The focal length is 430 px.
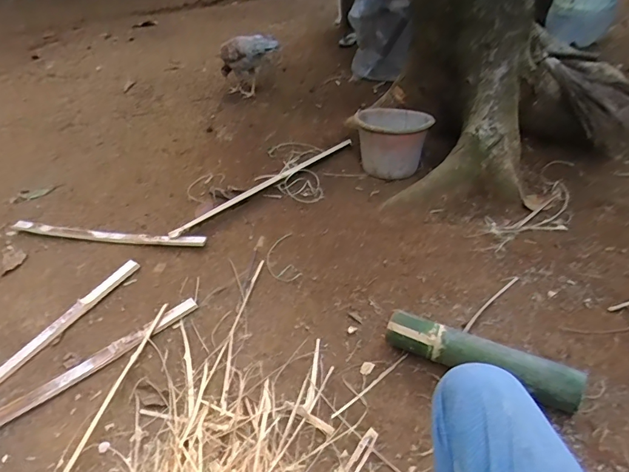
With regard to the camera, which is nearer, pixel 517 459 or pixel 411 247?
pixel 517 459

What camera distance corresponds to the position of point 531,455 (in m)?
0.458

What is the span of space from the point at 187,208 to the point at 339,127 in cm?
76.8

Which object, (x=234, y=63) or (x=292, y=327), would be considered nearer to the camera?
(x=292, y=327)

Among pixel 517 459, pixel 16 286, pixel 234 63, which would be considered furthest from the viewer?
pixel 234 63

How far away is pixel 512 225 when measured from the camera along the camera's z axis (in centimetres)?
125.9

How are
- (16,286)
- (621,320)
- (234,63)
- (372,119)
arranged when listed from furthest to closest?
(234,63), (372,119), (16,286), (621,320)

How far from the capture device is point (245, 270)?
3.899 feet

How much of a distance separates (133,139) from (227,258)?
0.887 m

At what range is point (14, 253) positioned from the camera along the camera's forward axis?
1.304m

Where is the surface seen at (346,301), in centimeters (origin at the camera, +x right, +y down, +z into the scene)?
(8.2, 16.8, 108.8)

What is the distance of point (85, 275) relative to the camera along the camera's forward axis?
1.227 metres

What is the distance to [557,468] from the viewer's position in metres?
0.456

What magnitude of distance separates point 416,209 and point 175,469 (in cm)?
96.0

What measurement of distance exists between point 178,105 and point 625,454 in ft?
6.644

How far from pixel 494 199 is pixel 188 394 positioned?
1.041 meters

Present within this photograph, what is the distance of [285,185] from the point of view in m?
1.475

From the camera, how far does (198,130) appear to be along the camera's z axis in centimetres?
183.2

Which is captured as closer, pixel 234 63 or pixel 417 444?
pixel 417 444

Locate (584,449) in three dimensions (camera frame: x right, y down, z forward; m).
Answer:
(0.484, 0.384, 0.766)

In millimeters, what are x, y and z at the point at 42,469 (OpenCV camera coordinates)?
(-538, 461, 845)

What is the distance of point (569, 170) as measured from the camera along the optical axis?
1.402 metres

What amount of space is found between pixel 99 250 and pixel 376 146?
93.5 centimetres
